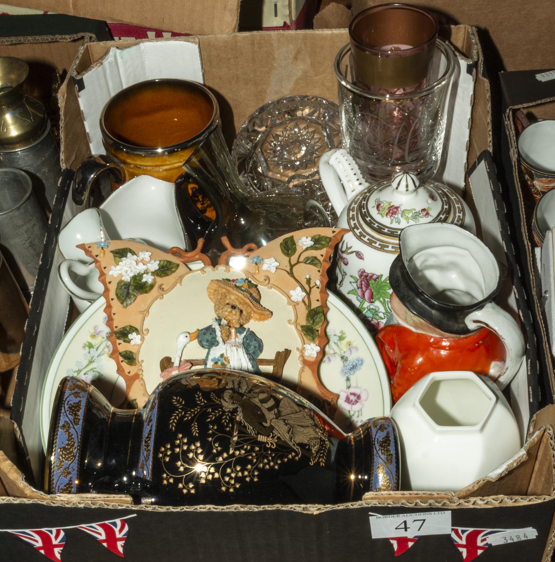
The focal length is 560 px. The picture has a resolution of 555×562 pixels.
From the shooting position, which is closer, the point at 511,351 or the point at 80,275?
the point at 511,351

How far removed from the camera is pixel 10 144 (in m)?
0.76

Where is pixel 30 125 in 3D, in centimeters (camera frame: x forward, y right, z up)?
(76, -34, 21)

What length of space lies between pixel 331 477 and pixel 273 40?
61 centimetres

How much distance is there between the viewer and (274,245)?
1.92ft

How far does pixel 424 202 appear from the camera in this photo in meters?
0.58

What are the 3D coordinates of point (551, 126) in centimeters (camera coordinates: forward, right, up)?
(85, 42, 23)

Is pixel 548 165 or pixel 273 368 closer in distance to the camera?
pixel 273 368

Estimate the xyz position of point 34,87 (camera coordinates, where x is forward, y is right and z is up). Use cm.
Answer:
(89, -39, 31)

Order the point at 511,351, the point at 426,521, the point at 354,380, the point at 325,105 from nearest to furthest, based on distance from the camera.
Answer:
the point at 426,521, the point at 511,351, the point at 354,380, the point at 325,105

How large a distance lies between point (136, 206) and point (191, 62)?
30cm

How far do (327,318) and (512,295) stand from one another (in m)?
0.20

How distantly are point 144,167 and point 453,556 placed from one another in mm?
509

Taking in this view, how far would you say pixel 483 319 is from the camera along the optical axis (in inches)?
18.3

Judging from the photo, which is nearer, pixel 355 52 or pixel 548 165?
pixel 355 52

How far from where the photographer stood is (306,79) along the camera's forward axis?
848 mm

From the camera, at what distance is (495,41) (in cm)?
86

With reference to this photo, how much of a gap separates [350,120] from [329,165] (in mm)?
92

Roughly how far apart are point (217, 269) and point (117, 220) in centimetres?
16

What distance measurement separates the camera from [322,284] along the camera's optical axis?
0.58 meters

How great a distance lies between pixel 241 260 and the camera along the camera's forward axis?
1.91 ft

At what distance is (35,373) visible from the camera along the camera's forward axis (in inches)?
22.7

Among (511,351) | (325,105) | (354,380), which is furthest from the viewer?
(325,105)
